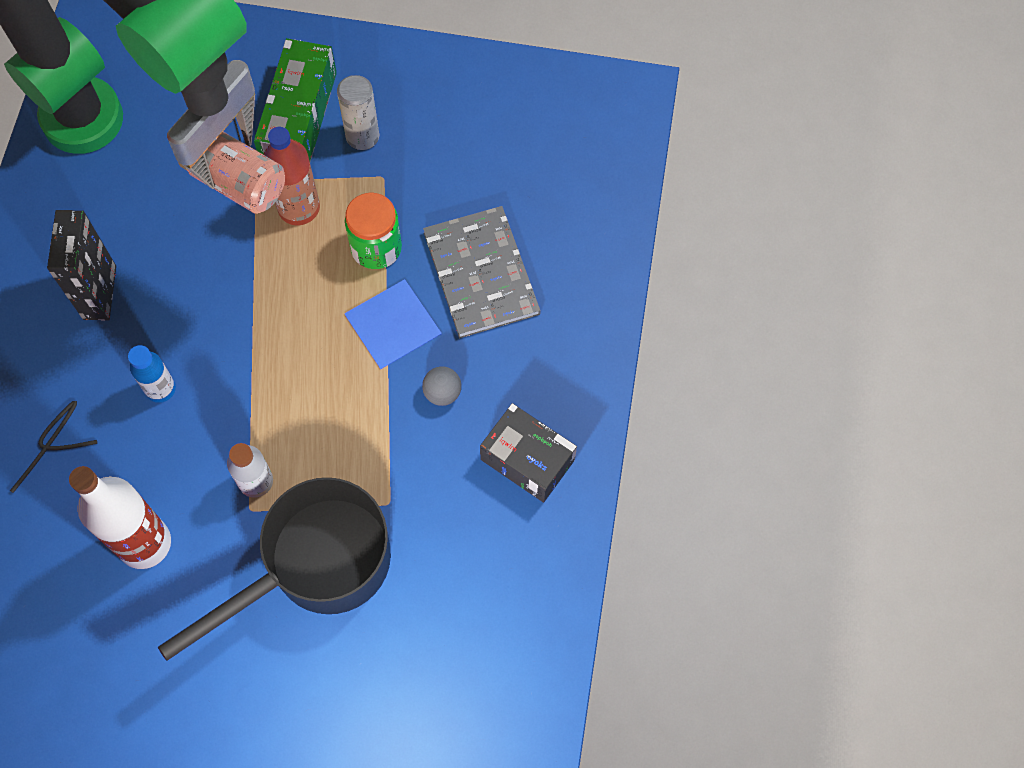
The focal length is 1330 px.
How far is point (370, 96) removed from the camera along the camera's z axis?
6.510 feet

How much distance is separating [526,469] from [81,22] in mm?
1071

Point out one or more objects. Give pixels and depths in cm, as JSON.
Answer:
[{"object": "tile", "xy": [392, 324], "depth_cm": 198.8}, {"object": "box", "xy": [298, 94], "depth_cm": 205.0}]

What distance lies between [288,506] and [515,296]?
0.462 metres

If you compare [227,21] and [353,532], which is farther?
[353,532]

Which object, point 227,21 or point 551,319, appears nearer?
point 227,21

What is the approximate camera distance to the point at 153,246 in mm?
2034

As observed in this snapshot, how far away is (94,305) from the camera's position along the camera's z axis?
1.939m

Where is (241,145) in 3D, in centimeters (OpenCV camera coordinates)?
(-35.1, -30.9, 172.7)

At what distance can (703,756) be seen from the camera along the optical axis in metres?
2.531

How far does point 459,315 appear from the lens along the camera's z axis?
6.499ft

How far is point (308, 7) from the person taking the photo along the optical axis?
314.6 cm

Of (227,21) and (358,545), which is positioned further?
(358,545)

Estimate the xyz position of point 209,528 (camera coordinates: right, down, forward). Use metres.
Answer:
(-0.426, 0.203, 1.874)

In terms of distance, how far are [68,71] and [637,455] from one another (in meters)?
1.354

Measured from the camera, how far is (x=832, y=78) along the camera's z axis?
3091mm

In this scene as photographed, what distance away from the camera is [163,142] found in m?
2.101

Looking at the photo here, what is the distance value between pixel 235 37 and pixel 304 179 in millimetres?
463
